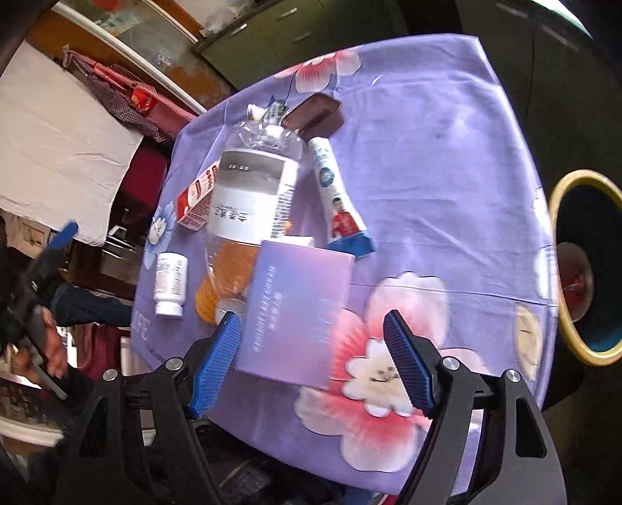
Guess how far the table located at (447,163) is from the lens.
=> about 182 mm
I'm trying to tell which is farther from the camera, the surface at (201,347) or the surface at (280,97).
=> the surface at (280,97)
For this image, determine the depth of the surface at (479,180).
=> about 163 mm
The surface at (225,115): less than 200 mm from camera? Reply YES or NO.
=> NO
